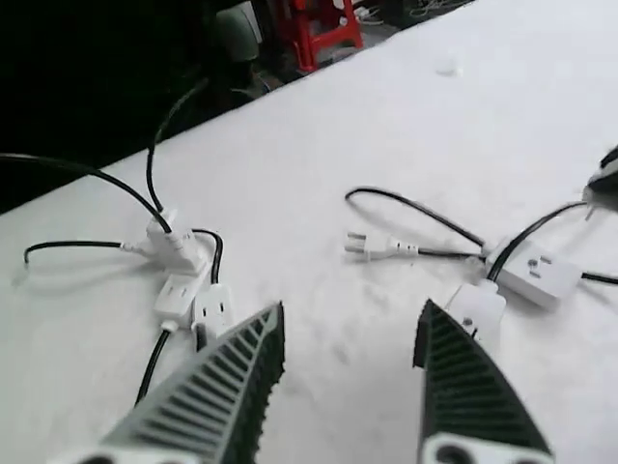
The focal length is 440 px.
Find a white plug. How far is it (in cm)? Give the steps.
Pixel: (544, 277)
Edges: (527, 299), (551, 254)
Size in the image = sqrt((551 - 527)**2 + (299 - 254)**2) = 51 px
Actual size ~ 2.9 cm
Distance = focal length * actual size / size in the image = 440 * 2.9 / 51 = 25.0 cm
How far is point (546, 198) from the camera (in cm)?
29.8
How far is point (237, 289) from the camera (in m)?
0.30
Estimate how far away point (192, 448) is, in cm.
8.1
